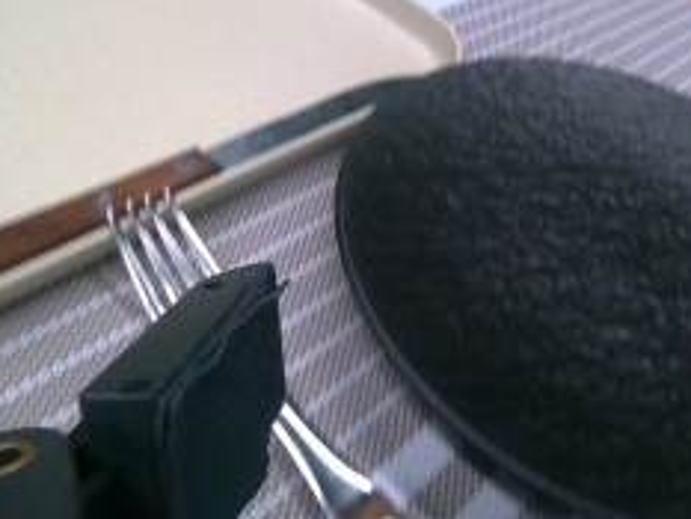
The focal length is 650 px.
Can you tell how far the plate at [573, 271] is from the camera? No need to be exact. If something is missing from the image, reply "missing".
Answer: 212 mm
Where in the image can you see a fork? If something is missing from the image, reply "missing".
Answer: [339, 481]
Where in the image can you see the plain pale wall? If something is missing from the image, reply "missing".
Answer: missing
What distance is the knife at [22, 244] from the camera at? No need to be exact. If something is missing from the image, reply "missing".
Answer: 188 mm
